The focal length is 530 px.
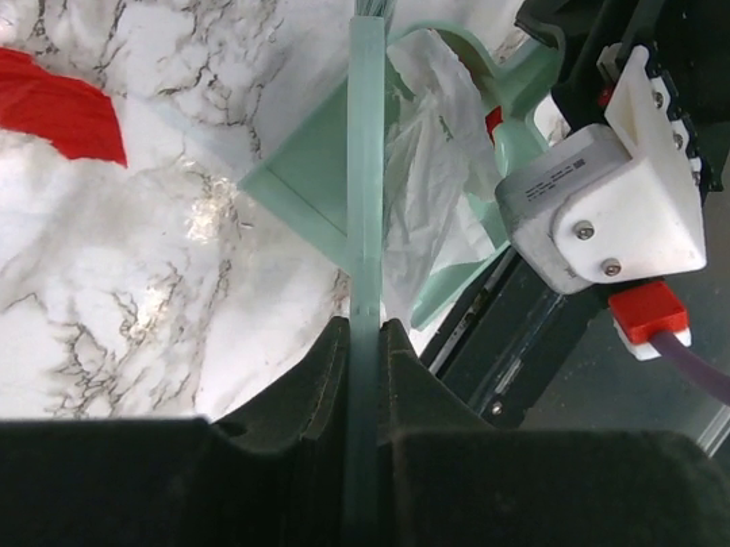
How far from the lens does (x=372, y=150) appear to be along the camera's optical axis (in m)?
0.140

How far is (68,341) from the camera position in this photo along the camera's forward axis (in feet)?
0.941

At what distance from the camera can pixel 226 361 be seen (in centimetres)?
33.4

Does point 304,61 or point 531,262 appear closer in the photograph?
point 531,262

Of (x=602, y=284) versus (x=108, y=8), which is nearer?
(x=602, y=284)

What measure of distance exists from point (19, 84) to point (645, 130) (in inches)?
9.64

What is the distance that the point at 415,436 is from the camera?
0.035 m

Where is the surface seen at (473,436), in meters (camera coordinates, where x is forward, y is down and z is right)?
(0.034, 0.011, 0.007)

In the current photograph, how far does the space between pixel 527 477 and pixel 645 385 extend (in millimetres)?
639

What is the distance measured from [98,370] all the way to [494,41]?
1.000 feet

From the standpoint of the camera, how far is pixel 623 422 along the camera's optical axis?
1.941 feet

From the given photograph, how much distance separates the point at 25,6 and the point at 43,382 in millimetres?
185

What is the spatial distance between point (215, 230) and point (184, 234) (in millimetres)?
17

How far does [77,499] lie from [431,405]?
0.059 metres

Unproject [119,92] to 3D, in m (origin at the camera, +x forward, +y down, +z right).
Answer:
(0.250, -0.085, -0.115)

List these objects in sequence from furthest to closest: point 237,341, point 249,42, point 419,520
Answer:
point 237,341 → point 249,42 → point 419,520

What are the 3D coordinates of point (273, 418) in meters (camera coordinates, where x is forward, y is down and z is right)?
(0.079, 0.021, -0.013)

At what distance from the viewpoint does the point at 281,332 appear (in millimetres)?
344

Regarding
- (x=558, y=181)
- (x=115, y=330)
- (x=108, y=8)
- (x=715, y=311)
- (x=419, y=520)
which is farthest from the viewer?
(x=715, y=311)

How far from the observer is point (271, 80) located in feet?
0.908

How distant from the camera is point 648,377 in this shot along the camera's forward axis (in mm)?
576

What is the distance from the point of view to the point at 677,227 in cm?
14.9

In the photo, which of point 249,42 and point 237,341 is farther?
point 237,341
